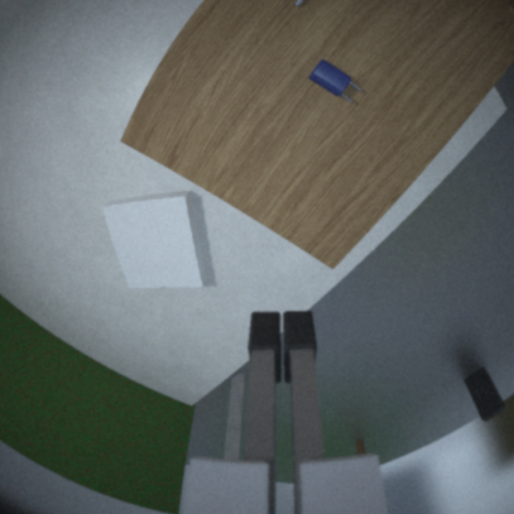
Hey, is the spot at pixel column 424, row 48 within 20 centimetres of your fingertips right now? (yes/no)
no
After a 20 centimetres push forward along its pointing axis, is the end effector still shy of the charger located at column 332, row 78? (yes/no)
yes
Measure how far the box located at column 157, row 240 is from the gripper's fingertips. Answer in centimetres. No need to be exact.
33 centimetres
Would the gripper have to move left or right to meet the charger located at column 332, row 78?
right
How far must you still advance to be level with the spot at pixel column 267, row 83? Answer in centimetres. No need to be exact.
29 centimetres
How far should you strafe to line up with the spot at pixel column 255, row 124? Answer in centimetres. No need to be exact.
left by 3 centimetres
